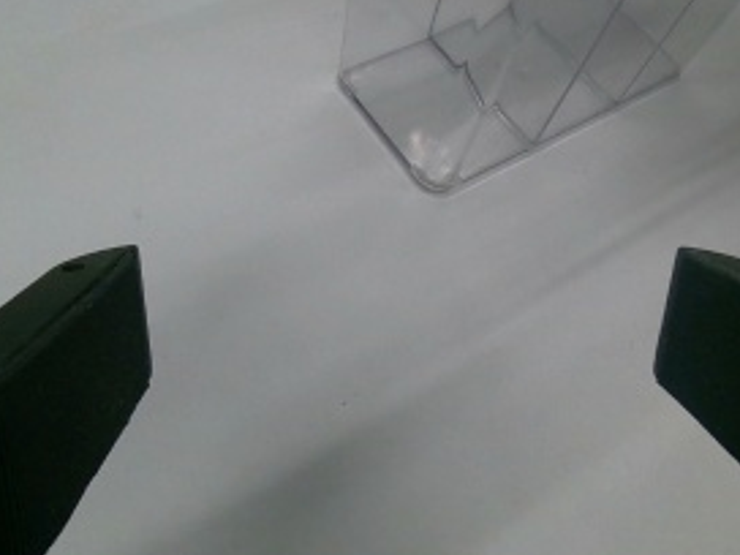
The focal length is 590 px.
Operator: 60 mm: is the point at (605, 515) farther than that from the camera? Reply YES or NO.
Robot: YES
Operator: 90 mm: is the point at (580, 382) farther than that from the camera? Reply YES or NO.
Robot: YES
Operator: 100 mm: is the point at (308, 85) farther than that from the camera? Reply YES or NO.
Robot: YES
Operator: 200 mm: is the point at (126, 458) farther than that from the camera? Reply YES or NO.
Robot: NO
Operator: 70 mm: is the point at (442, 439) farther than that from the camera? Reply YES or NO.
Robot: YES
